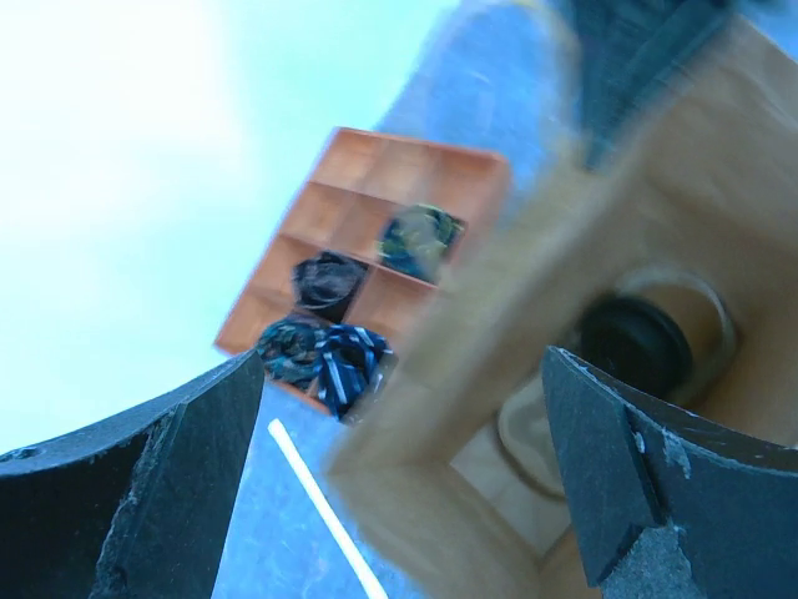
Operator: Find the left/right offset of the takeout coffee near (637, 345) relative to the tips of the gripper. (Unit: mm) Return JSON. Count right as positive.
Robot: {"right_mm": 173}
Operator: how much further does the gripper need to advance to be level with the takeout coffee near (637, 345)
(Unit: mm) Return JSON.
Robot: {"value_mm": 123}
